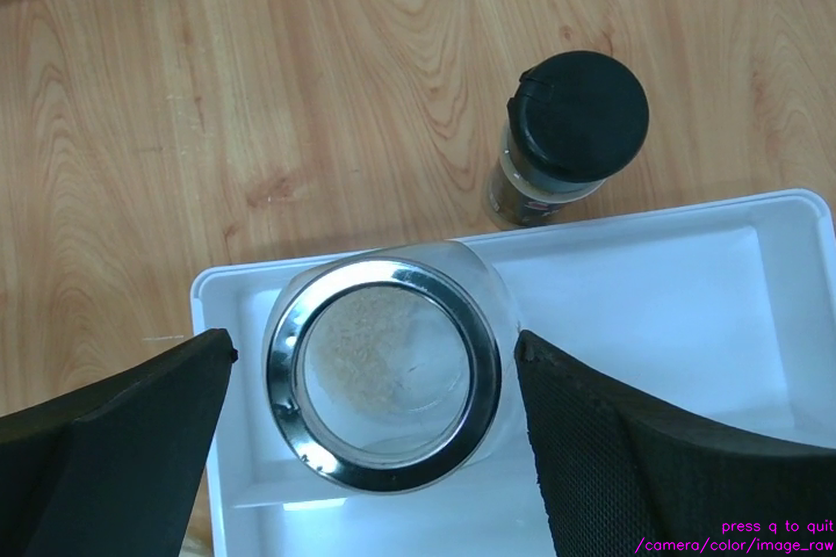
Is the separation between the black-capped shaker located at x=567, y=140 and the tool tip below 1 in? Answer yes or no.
No
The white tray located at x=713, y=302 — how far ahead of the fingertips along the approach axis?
~2.5 in
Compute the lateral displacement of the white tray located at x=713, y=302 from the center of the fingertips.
6.4 in right
